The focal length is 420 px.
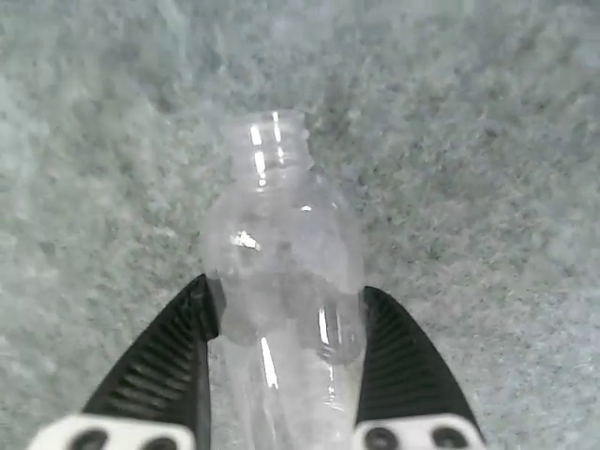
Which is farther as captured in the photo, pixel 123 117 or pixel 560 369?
pixel 560 369

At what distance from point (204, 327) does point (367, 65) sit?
8.0cm

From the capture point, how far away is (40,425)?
0.534ft

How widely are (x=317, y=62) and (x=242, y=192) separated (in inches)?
1.61

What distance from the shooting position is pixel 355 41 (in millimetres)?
110

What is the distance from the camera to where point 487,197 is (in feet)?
0.417

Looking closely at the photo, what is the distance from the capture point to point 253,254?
0.125 metres

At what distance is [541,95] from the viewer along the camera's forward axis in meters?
0.116

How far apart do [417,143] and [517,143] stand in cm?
2.9

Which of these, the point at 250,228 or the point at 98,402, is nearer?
the point at 98,402

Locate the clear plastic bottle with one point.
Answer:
(282,254)

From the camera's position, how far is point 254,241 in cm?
12.4

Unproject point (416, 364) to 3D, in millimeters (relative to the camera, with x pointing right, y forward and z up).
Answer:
(23, 90, -29)

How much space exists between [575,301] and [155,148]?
0.143 meters

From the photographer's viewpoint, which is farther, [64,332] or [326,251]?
[64,332]

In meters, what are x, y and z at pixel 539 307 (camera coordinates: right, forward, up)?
(0.078, 0.143, -0.027)

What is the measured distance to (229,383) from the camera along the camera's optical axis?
0.495ft

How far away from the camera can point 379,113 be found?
11.7 centimetres
